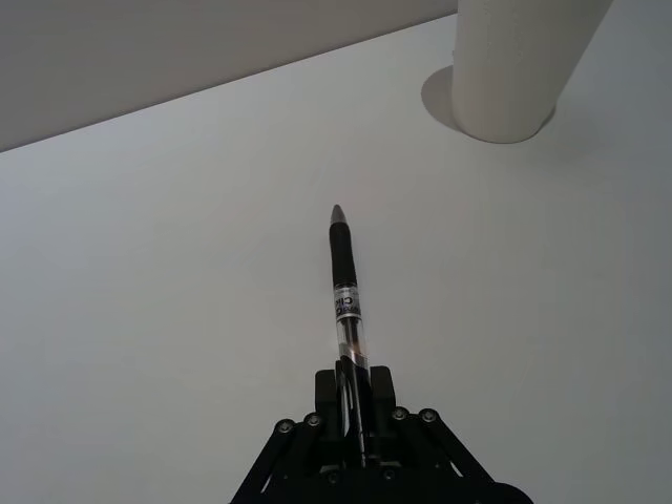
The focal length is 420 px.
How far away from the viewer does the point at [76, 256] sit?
0.223 m

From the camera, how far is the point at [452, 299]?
0.202 m

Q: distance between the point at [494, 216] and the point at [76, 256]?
0.230 m

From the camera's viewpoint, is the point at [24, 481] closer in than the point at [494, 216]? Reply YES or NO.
YES

